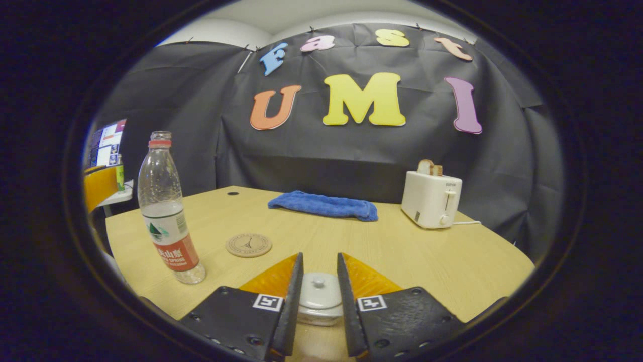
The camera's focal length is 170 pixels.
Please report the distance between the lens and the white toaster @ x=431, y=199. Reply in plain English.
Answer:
Looking through the camera, the white toaster @ x=431, y=199 is about 13.8 in away.
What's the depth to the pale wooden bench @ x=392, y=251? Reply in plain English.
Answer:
Seen from the camera, the pale wooden bench @ x=392, y=251 lies at a depth of 10.8 in.
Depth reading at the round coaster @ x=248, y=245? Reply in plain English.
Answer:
From the viewpoint of this photo, the round coaster @ x=248, y=245 is 10.2 in away.
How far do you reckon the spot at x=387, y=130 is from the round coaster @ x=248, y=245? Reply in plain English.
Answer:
The vector from the spot at x=387, y=130 to the round coaster @ x=248, y=245 has a length of 24.3 in.
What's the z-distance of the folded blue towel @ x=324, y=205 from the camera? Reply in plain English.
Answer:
The distance from the camera to the folded blue towel @ x=324, y=205 is 20.4 in.
